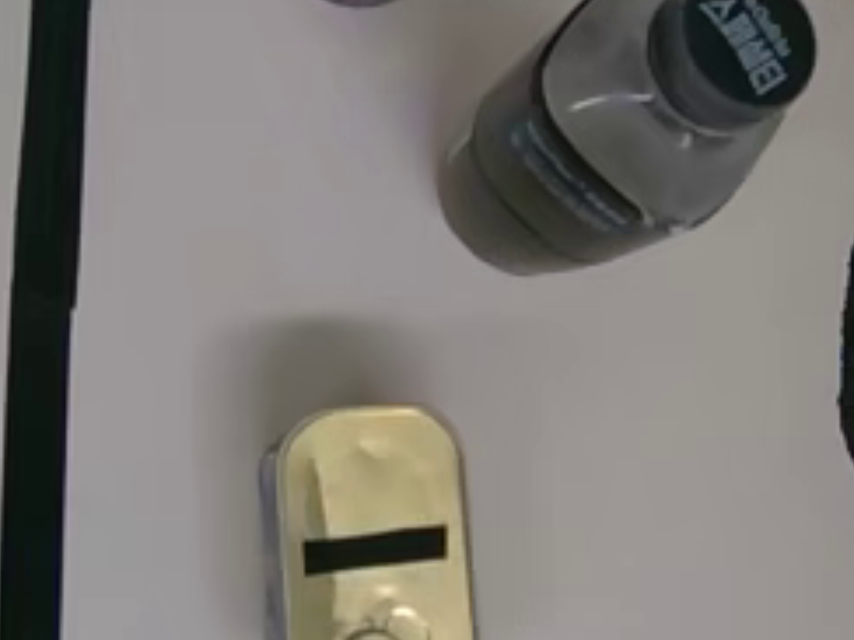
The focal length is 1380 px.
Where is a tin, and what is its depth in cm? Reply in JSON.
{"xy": [369, 596], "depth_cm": 39.5}
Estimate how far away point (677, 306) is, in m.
0.499
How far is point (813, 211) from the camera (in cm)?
52.7
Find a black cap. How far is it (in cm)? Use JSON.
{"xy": [733, 22], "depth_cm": 34.0}
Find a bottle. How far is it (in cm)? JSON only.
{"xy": [631, 124], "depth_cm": 36.1}
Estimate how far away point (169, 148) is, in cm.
45.3
